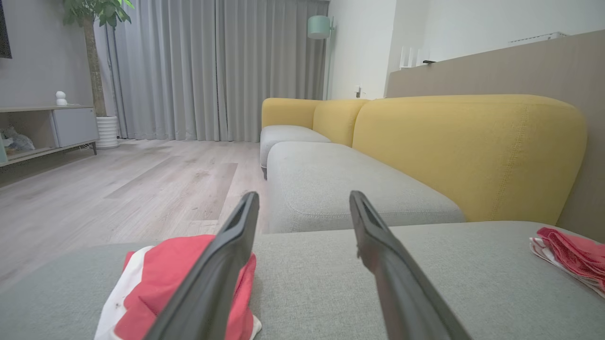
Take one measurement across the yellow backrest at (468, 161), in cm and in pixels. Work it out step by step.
Actual size: about 41.6 cm
Endpoints: (466, 217), (471, 95)
Size in the image = sqrt((471 - 466)^2 + (217 - 95)^2) = 122 px
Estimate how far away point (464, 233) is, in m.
0.45
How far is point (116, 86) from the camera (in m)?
2.93
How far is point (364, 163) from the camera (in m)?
1.00
